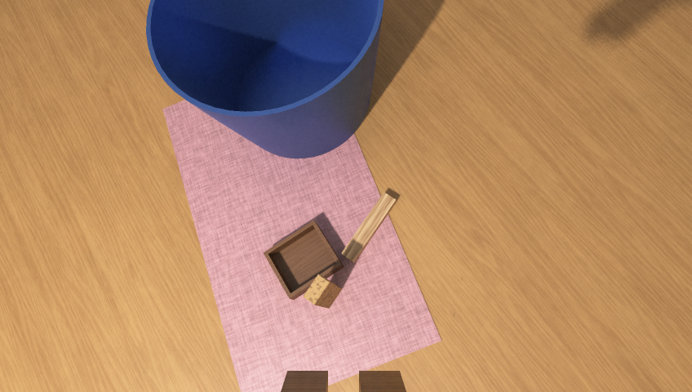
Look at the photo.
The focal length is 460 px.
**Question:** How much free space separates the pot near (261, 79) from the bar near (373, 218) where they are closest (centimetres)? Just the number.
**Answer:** 8

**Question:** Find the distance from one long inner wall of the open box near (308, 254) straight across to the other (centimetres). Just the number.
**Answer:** 5

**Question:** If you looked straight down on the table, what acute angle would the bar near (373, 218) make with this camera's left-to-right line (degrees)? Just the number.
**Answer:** 55

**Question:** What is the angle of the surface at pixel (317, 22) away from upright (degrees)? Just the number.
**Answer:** 9

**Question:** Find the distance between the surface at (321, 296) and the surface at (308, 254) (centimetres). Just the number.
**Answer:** 10

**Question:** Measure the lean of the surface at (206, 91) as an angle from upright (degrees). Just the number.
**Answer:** 9

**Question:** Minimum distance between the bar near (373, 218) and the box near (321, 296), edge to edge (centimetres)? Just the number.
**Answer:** 3

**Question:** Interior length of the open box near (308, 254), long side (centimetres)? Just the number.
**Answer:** 6

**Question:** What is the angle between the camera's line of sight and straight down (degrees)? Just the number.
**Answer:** 18

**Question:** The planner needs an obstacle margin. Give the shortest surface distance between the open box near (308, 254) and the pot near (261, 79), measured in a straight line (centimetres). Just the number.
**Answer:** 8

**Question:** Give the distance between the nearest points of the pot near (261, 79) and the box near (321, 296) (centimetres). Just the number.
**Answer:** 14

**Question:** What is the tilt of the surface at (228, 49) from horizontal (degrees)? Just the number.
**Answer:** 81

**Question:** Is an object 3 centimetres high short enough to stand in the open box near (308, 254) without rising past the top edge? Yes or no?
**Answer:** No.

